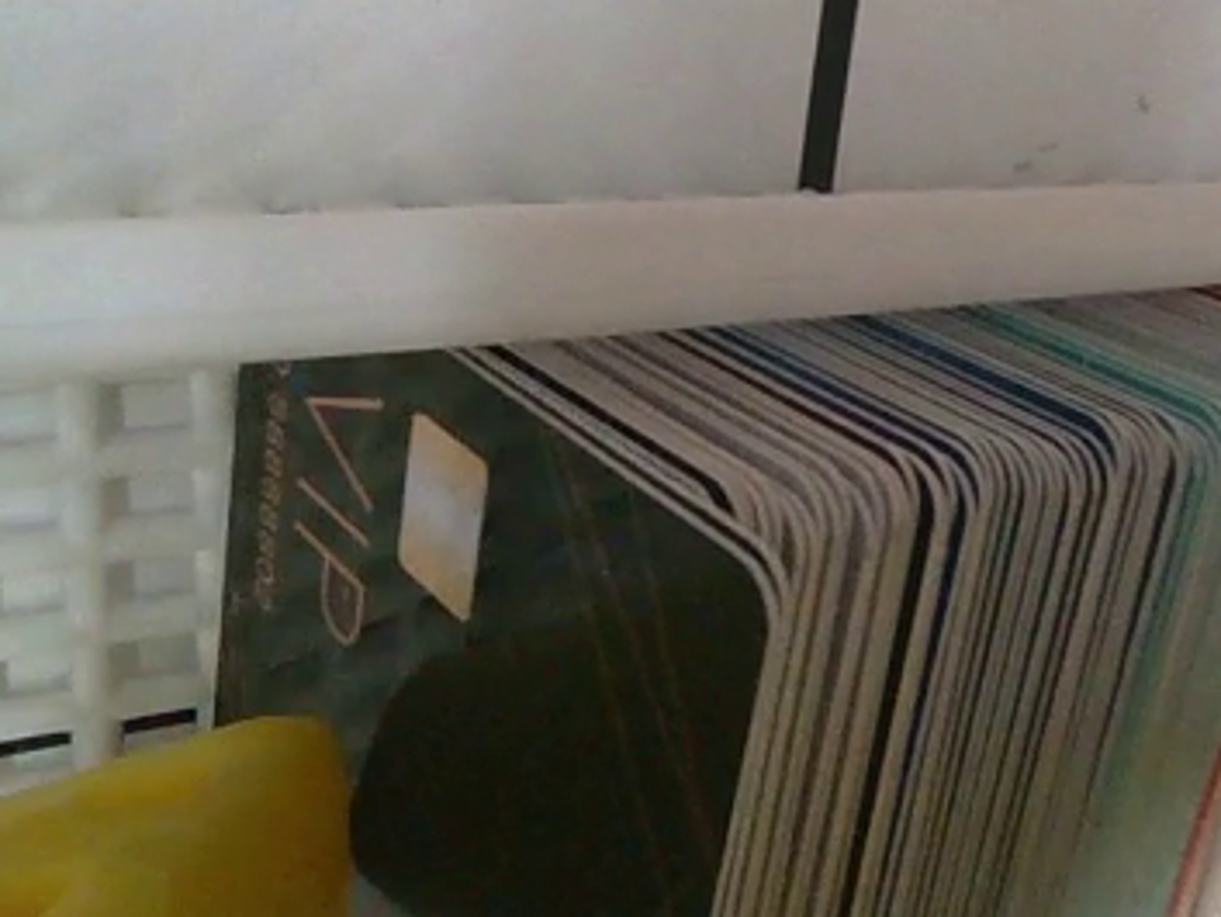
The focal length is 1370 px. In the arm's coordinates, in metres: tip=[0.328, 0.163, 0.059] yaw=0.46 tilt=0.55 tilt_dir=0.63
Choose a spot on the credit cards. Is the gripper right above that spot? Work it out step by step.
Credit cards: at (1139, 569)
Going straight down, the gripper lands at: (821, 778)
Offset right in the picture ≈ 0.017 m
Offset up in the picture ≈ 0.017 m
Picture right, in the arm's axes = (cos(yaw), sin(yaw)) = (cos(0.46), sin(0.46)) = (0.896, 0.444)
Picture up, in the arm's axes = (-sin(yaw), cos(yaw)) = (-0.444, 0.896)
Move = offset right × picture right + offset up × picture up = 0.017 × (0.896, 0.444) + 0.017 × (-0.444, 0.896) = (0.008, 0.023) m
Target = tip + move = (0.328, 0.163) + (0.008, 0.023) = (0.336, 0.186) m
Length of the move = √(0.008² + 0.023²) = 0.024 m
Lined up (within 0.02 m)? 0.024 ≥ 0.02, so no
